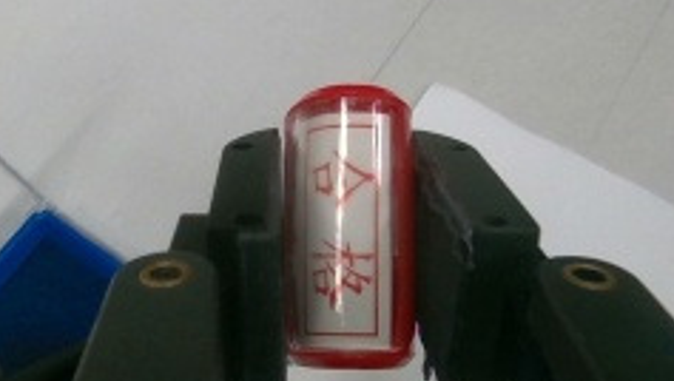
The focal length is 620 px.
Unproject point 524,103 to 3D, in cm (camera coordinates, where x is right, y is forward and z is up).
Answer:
(7.9, 27.2, 3.6)

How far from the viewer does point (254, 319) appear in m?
0.085

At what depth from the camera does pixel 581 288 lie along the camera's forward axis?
0.256 feet

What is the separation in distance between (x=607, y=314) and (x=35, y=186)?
222mm

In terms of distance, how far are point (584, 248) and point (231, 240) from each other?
0.194m

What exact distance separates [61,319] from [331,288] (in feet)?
0.457

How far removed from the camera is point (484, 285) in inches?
3.33

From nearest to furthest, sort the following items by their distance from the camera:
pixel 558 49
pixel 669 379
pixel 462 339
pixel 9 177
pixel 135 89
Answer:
pixel 669 379 < pixel 462 339 < pixel 9 177 < pixel 135 89 < pixel 558 49

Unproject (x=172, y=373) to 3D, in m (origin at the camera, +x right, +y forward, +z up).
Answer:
(-0.017, 0.061, -0.019)

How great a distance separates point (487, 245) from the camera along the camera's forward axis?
3.25 inches

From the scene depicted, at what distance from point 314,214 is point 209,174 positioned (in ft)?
0.492

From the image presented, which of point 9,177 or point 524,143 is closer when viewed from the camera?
point 9,177

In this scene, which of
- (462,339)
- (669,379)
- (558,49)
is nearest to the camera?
(669,379)

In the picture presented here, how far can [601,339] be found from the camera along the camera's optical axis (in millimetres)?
68

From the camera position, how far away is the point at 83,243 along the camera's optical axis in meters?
0.211

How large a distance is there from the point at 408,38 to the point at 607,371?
0.234m

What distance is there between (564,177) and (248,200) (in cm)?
19.6

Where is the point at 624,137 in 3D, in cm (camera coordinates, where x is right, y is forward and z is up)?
(12.0, 26.9, 2.2)

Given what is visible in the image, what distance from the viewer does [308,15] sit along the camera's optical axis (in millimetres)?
282

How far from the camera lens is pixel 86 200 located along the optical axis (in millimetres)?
235

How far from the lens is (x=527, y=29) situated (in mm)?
289

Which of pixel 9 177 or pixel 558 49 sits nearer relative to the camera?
pixel 9 177

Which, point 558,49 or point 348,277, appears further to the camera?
point 558,49
